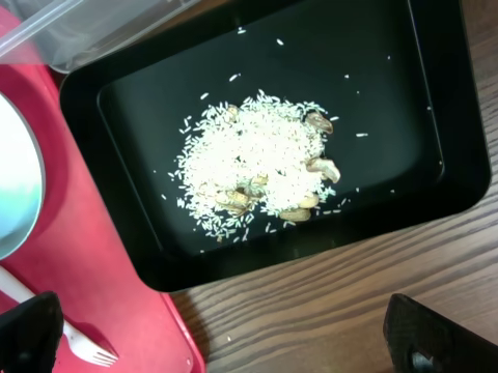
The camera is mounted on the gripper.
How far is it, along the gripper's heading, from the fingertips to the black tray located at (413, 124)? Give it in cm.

18.3

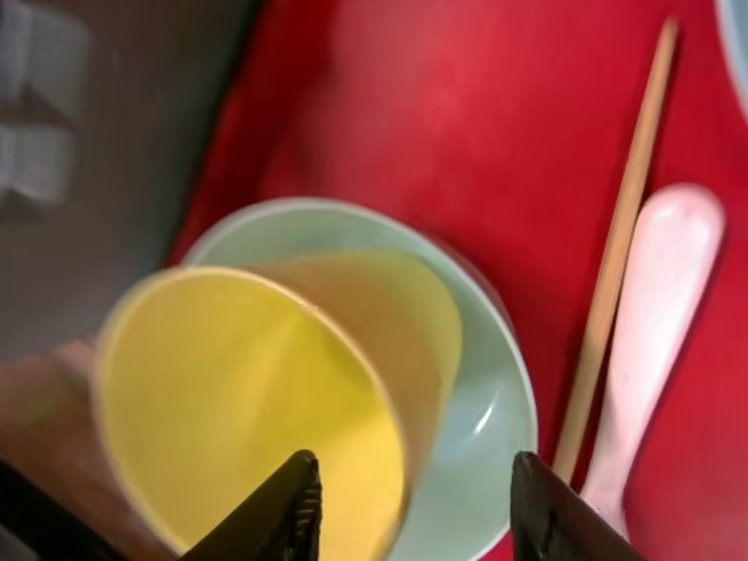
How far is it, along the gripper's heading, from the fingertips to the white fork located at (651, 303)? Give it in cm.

6.3

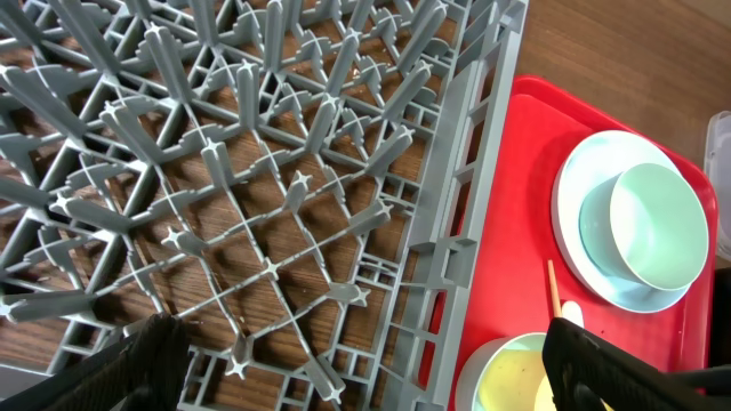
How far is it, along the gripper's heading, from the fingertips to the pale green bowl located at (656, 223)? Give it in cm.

27.1

